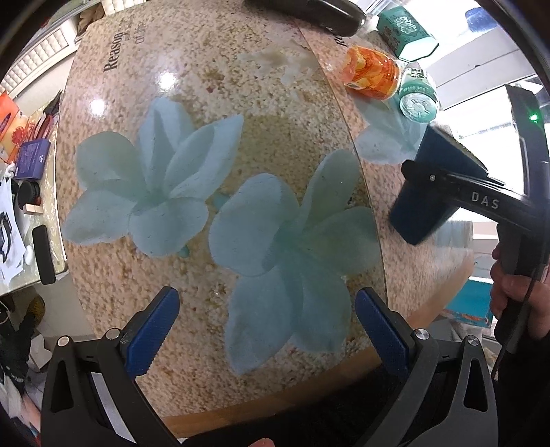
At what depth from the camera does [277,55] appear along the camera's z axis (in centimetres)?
18.9

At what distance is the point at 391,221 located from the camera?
0.711 feet

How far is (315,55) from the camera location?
0.664 ft

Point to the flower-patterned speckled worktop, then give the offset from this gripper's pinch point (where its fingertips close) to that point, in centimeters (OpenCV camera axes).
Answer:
(213, 113), offset (-5.3, -14.2, 4.2)

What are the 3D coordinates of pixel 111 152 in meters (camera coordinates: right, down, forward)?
(-0.149, -0.071, 0.147)

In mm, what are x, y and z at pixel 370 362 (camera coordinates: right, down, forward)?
(136, 183, 222)

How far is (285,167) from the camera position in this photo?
0.190 m

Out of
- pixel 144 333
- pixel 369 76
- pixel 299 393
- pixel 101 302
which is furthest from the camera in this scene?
pixel 299 393

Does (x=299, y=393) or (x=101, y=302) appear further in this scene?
(x=299, y=393)

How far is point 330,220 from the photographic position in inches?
7.96

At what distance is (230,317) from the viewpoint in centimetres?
17.7

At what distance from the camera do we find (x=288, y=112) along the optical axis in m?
0.191

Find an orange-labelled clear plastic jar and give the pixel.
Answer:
[372, 74]

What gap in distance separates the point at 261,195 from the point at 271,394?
0.719ft

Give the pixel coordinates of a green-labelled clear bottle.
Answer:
(417, 98)

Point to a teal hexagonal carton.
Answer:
(407, 33)

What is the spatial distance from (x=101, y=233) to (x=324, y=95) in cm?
27.2

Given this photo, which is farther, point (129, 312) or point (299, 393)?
point (299, 393)

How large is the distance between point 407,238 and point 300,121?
0.561 feet

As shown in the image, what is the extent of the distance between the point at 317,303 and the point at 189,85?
255 mm

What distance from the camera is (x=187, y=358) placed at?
0.165 m
